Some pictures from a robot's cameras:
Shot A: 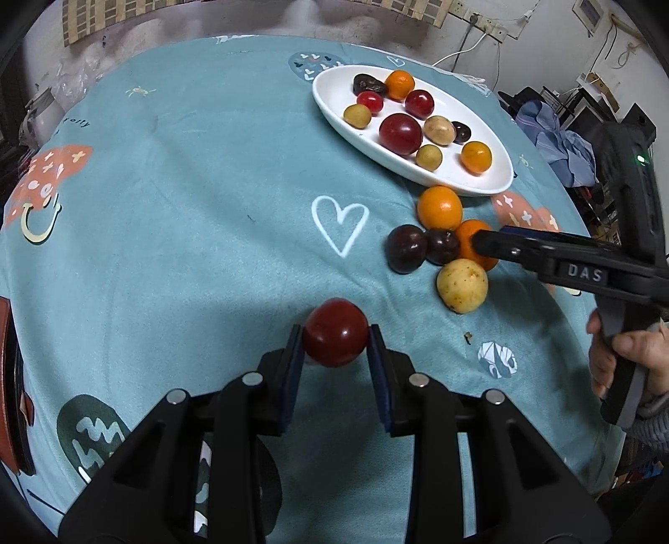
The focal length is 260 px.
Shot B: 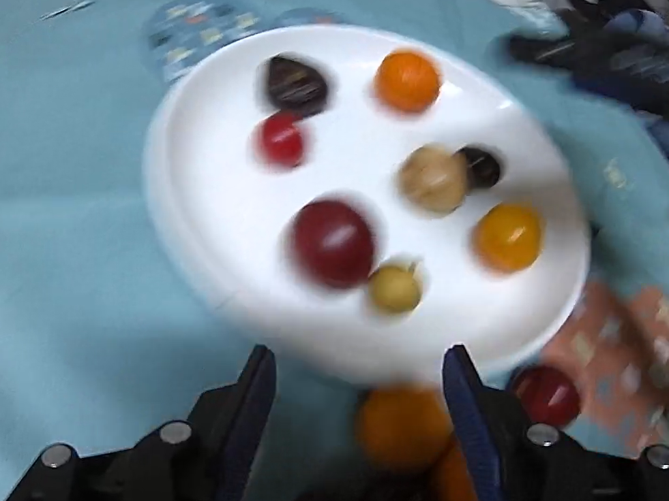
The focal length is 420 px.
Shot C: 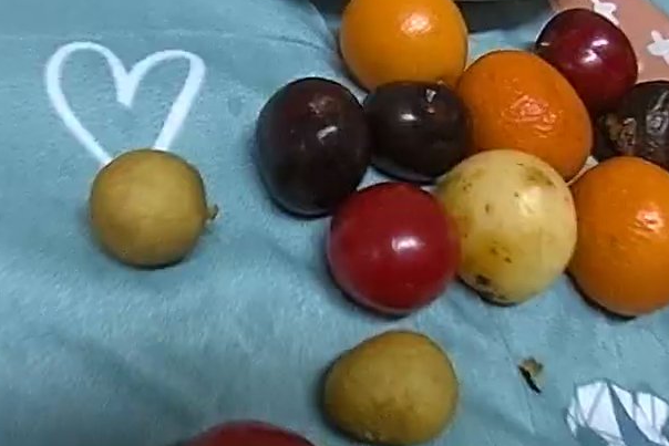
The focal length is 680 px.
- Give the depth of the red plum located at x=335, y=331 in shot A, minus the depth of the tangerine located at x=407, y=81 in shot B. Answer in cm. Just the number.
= -15.1
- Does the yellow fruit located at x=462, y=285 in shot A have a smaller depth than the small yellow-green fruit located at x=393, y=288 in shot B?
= yes
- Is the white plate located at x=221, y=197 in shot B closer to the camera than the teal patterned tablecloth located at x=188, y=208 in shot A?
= no
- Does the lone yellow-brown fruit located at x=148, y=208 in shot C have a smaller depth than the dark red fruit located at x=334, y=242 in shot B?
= yes
